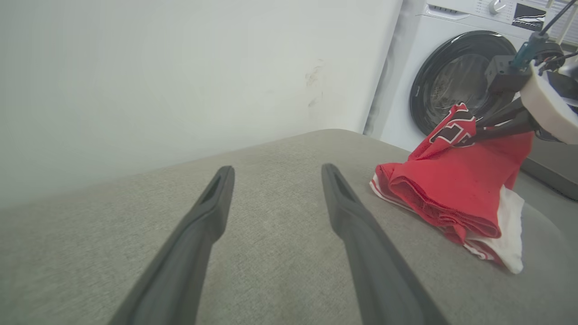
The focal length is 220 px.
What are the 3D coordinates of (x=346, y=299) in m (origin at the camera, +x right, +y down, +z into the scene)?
(0.045, 0.115, 0.172)

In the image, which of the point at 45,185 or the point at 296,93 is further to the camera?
the point at 296,93

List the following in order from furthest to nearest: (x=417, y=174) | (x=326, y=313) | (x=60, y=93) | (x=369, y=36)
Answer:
(x=369, y=36)
(x=60, y=93)
(x=417, y=174)
(x=326, y=313)

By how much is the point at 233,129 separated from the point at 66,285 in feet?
1.540

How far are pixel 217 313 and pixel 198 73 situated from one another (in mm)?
455

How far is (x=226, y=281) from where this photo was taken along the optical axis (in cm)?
17.2

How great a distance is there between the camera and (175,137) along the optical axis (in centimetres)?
48.8

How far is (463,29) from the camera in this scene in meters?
0.790

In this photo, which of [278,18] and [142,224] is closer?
[142,224]

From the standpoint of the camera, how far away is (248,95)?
23.01 inches

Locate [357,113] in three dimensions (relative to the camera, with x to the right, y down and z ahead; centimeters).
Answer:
(31.2, -18.6, 100.9)

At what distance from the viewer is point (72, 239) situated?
0.188 metres

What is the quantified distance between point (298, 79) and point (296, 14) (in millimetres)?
173

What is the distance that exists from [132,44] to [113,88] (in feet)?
0.276

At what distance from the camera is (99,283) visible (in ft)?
0.511

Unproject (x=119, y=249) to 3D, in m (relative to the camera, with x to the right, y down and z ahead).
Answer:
(-0.147, 0.083, 0.185)

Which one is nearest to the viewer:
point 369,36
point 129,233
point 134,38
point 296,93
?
point 129,233

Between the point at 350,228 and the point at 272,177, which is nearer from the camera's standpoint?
the point at 350,228

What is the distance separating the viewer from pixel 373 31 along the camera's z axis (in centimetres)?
85.7

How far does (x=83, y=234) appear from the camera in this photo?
0.636 feet

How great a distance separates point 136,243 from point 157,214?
0.132 ft

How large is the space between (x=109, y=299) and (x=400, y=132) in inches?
42.77

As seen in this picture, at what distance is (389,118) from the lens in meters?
0.983
